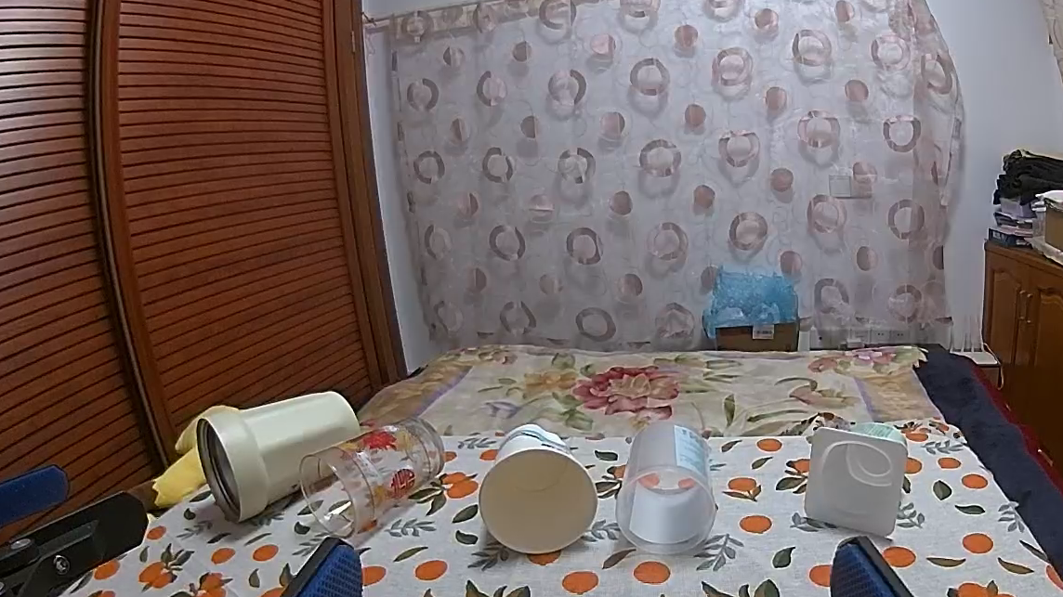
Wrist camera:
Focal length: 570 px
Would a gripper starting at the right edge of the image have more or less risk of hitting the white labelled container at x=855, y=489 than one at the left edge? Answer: more
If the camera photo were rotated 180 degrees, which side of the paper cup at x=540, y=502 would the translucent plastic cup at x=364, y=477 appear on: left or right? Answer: right
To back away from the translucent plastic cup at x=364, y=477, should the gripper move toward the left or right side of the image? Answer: right
